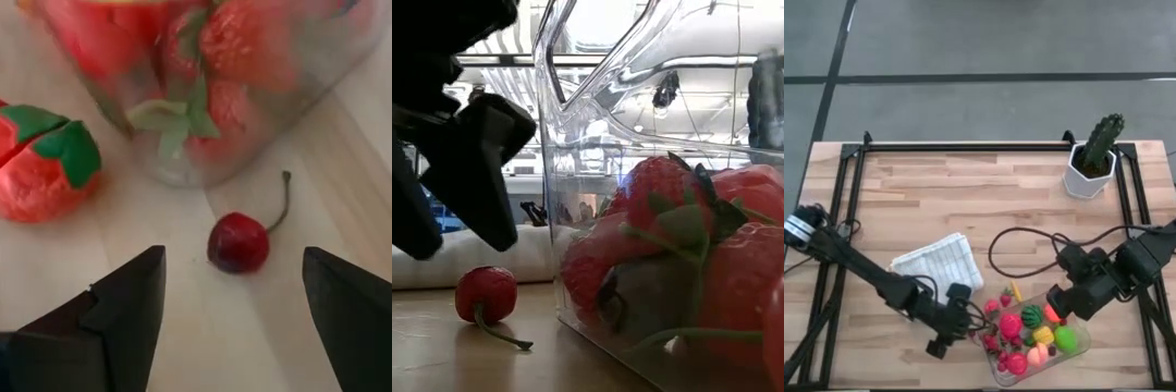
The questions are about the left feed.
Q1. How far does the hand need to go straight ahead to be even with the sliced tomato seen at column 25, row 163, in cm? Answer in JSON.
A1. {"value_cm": 1.2}

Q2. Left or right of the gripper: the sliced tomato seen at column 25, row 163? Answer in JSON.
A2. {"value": "left"}

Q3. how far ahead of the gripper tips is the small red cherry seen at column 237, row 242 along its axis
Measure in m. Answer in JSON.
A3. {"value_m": 0.014}

